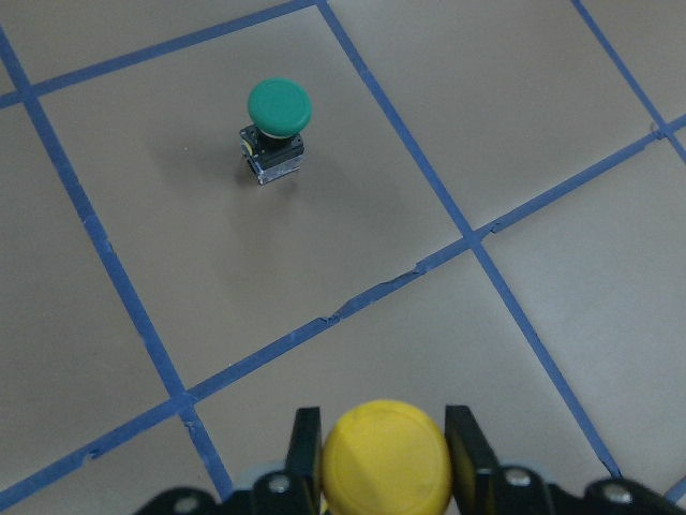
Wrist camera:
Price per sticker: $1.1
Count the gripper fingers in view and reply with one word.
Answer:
Two
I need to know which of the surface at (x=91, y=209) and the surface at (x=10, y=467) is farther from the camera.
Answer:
surface at (x=91, y=209)
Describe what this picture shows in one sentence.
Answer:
A black gripper holds a round yellow object above a grey surface marked with a grid of blue tape, where a small block with a round green cap stands.
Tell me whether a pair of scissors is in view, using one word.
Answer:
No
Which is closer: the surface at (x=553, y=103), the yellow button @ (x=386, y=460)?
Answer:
yellow button @ (x=386, y=460)
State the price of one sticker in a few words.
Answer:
$1.1 per sticker
